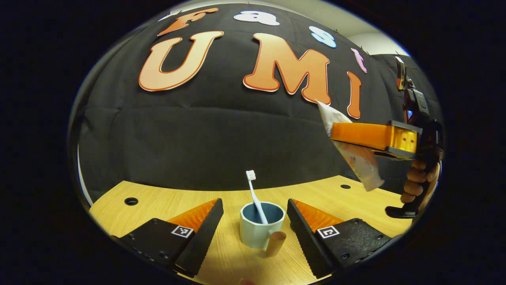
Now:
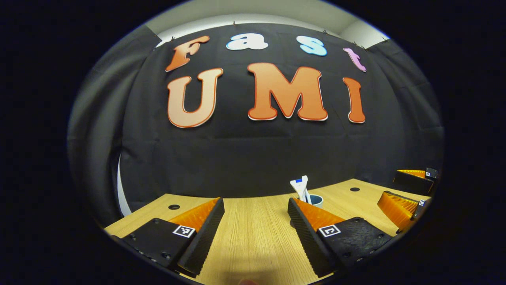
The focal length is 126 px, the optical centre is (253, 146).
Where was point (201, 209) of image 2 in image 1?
on the gripper
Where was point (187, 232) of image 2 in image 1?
on the gripper
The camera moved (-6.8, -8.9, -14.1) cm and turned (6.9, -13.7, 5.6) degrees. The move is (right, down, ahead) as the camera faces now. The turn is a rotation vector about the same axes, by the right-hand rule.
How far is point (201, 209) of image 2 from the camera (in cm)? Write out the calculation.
In image 1: it moves with the camera, so can't triangulate
Depth by eye ~ 10.3 cm
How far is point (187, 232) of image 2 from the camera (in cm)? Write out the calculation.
In image 1: it moves with the camera, so can't triangulate
Depth by eye ~ 5.8 cm
